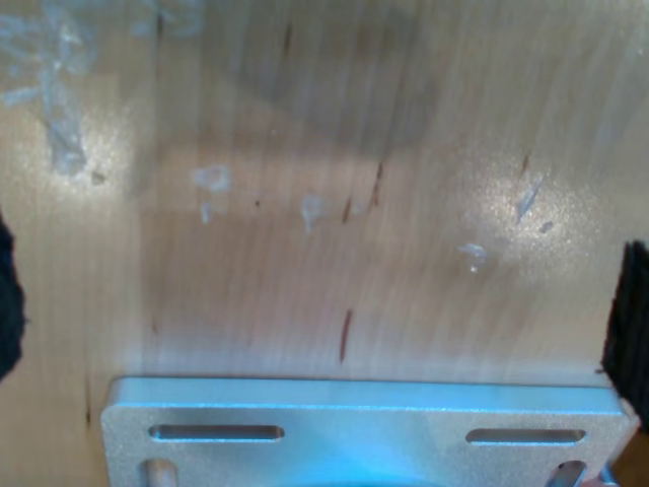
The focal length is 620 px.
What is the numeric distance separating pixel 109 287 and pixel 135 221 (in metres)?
0.02

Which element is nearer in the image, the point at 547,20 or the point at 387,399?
the point at 547,20

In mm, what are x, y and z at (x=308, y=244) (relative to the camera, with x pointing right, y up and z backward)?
(-5, -1, -128)

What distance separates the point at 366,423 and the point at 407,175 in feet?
0.21

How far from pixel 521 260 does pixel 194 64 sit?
79 mm

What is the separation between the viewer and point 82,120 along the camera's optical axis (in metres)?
0.11

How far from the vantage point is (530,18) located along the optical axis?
0.11 metres

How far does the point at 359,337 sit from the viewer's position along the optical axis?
14.4cm

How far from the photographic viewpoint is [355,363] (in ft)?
0.49

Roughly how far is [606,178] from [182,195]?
8.5cm

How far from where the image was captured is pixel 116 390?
144 millimetres

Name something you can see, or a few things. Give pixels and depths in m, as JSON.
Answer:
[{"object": "aluminium plate", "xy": [364, 430], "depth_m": 0.152}]

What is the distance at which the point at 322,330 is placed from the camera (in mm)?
142

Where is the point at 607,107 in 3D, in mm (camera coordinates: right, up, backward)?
(52, 25, -117)

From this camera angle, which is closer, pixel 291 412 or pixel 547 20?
pixel 547 20

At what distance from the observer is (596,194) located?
12.8cm

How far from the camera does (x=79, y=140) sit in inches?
4.39
